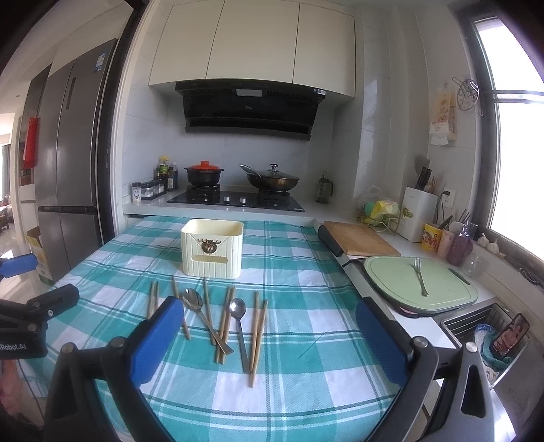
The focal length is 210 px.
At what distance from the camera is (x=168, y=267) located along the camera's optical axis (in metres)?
0.552

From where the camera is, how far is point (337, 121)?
1269 mm

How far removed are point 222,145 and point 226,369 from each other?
1.432 meters

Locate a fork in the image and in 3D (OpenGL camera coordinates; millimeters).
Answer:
[420, 277], at (425, -118, -465)

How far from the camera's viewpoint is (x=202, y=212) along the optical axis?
0.972m

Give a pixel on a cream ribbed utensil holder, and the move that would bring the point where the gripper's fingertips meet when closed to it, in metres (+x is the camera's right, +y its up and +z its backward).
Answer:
(213, 250), offset (-0.140, -0.001, -0.378)

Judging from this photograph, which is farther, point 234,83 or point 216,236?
point 234,83

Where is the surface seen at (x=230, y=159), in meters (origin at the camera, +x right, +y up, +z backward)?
(-0.279, 0.552, -1.431)

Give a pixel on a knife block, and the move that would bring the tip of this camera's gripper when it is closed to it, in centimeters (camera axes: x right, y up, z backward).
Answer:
(418, 214), offset (68.1, 13.1, -64.2)

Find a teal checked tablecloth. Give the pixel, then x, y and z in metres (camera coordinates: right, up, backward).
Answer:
(289, 391), at (0.032, -0.239, -0.254)

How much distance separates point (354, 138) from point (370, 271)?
871 mm

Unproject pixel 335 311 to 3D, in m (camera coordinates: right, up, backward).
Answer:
(0.155, -0.178, -0.449)

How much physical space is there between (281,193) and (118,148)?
3.135 ft

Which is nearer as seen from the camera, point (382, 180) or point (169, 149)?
point (382, 180)

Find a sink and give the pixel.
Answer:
(490, 337)

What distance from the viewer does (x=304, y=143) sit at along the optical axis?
1413 millimetres

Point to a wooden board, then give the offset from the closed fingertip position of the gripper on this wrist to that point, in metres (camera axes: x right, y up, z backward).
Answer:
[360, 240], offset (0.331, 0.019, -0.575)

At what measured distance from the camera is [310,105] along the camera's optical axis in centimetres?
113.9

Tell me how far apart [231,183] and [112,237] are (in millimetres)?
908

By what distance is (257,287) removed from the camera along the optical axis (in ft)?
1.707

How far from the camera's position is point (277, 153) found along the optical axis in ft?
4.696

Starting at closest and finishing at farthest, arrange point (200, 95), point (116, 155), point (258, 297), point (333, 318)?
point (333, 318) → point (258, 297) → point (116, 155) → point (200, 95)

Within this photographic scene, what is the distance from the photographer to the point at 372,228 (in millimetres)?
913
